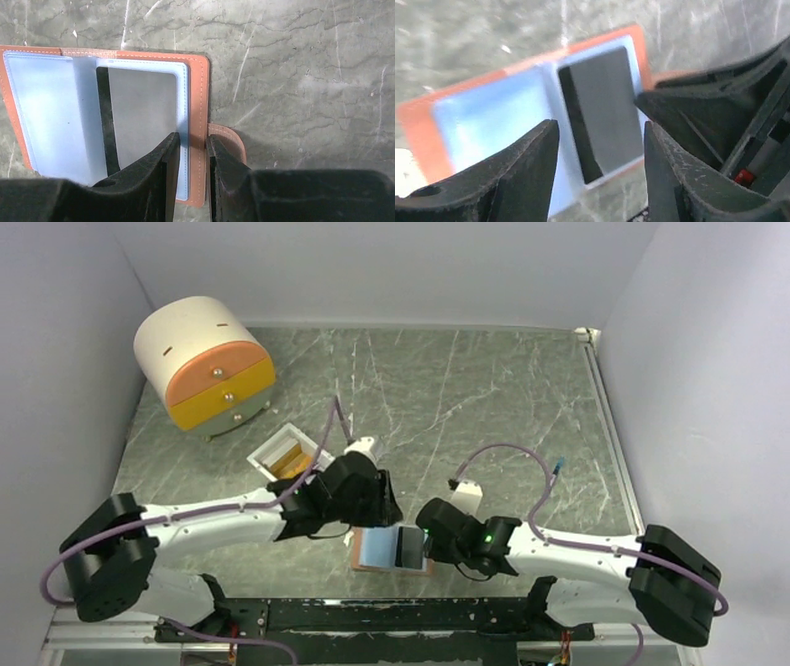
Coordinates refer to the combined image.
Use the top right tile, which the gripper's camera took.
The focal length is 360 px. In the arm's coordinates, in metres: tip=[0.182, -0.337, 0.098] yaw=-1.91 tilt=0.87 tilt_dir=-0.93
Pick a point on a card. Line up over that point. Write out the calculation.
Card: at (603, 105)
Going straight down, the gripper lands at: (540, 95)
Offset right in the image ≈ 0.046 m
Offset up in the image ≈ -0.012 m
Image right, in the arm's axes = (cos(yaw), sin(yaw)) = (cos(-1.91), sin(-1.91)) = (-0.333, -0.943)
Image up, in the arm's axes = (-sin(yaw), cos(yaw)) = (0.943, -0.333)
Move = offset right × image right + offset up × image up = 0.046 × (-0.333, -0.943) + (-0.012) × (0.943, -0.333) = (-0.027, -0.039) m
Goal = tip + move = (0.182, -0.337) + (-0.027, -0.039) = (0.155, -0.376) m
Distance to move = √((-0.027)² + (-0.039)²) = 0.047 m
Lined up to begin with (within 0.02 m)? 0.047 ≥ 0.02, so no
